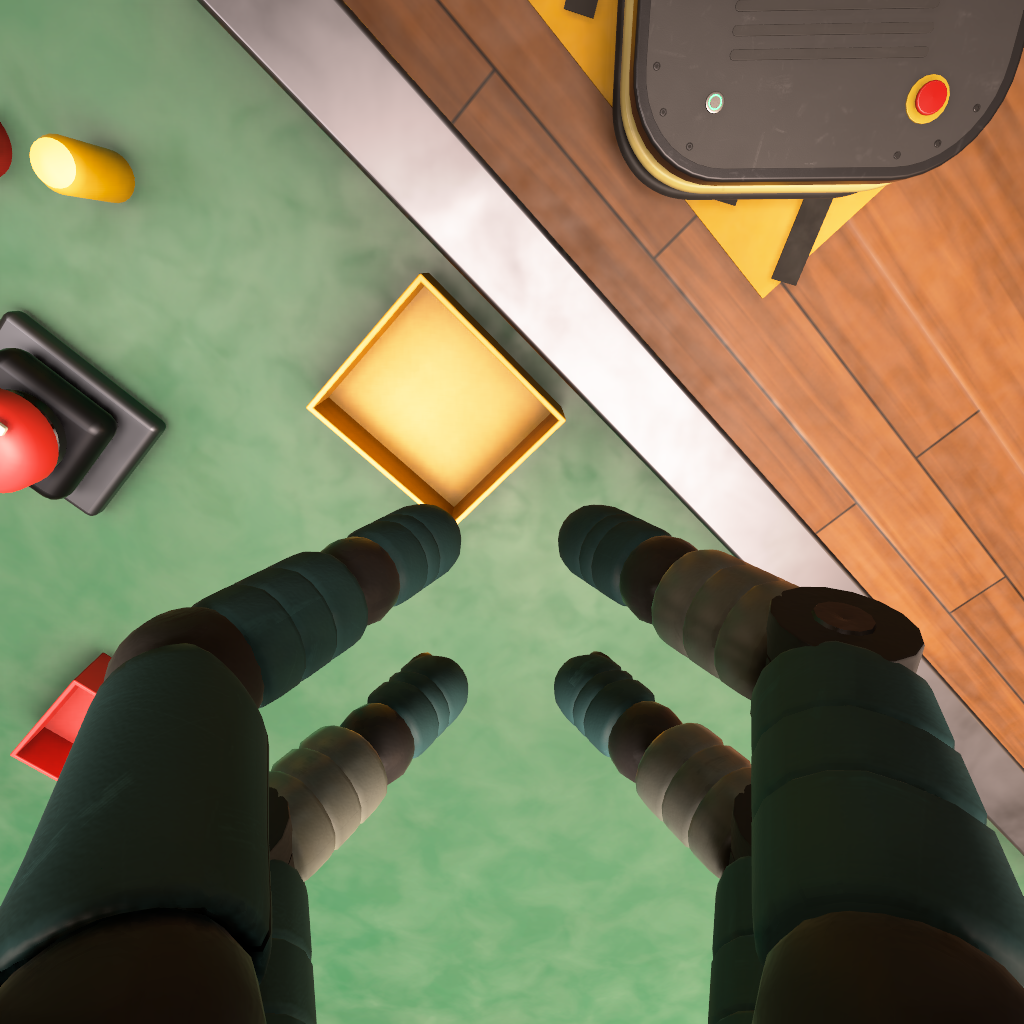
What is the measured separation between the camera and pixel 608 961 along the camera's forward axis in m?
0.502

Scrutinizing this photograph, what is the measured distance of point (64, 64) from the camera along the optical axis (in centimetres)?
24.7

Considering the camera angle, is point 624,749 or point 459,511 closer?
point 624,749

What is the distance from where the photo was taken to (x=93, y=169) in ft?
0.781

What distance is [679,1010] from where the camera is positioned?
0.532 metres

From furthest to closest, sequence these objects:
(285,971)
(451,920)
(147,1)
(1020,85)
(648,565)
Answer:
(1020,85), (451,920), (147,1), (648,565), (285,971)

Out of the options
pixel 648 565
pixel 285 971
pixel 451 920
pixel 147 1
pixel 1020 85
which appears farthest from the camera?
pixel 1020 85

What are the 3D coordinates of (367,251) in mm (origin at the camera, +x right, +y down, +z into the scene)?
(-70, -127, 276)

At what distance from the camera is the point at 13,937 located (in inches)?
1.52

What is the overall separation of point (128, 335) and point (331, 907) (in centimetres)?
46.0

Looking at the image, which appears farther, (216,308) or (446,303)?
(216,308)

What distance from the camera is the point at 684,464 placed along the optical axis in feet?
0.957

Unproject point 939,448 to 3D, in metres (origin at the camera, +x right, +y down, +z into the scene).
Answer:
(0.816, -0.121, 1.084)

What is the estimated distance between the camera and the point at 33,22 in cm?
24.1

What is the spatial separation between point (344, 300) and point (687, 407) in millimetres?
179

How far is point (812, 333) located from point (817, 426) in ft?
0.569

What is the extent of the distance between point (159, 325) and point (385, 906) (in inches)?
18.38

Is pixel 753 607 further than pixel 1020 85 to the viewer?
No

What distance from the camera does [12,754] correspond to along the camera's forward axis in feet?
1.207

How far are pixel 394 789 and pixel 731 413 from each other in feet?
2.942

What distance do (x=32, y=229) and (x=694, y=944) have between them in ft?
2.225

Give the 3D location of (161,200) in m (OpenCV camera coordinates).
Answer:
(-0.165, -0.147, 0.267)

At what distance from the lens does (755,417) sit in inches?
41.75
